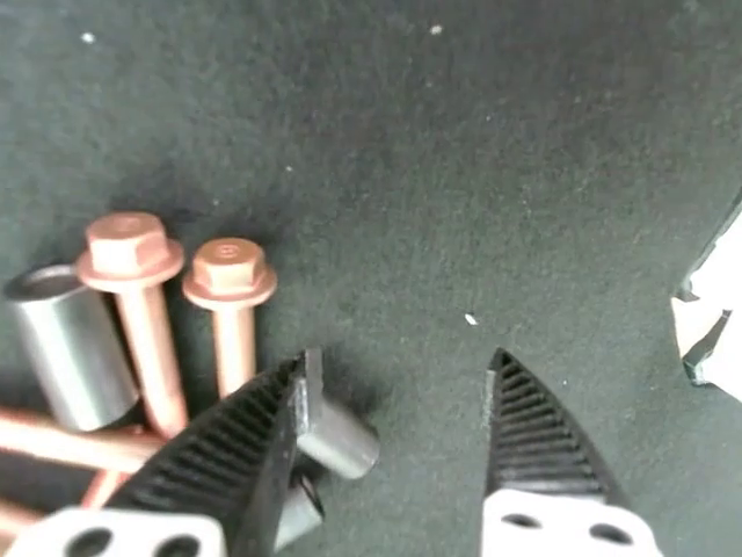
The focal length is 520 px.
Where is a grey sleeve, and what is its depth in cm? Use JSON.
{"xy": [68, 347], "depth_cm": 12.4}
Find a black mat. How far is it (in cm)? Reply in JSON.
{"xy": [465, 152], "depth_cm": 15.1}
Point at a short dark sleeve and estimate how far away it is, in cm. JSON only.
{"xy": [339, 436], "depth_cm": 16.6}
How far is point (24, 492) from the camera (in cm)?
14.6
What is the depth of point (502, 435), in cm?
9.8
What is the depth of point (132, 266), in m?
0.123
